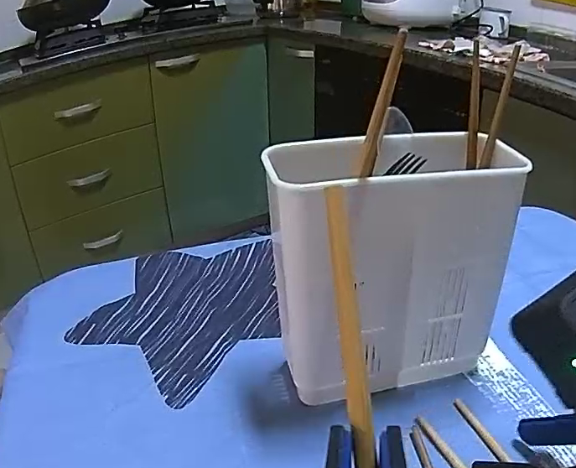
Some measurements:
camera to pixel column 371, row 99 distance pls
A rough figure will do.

1.3 m.

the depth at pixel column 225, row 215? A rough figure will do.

1.9 m.

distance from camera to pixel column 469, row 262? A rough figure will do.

0.3 m.

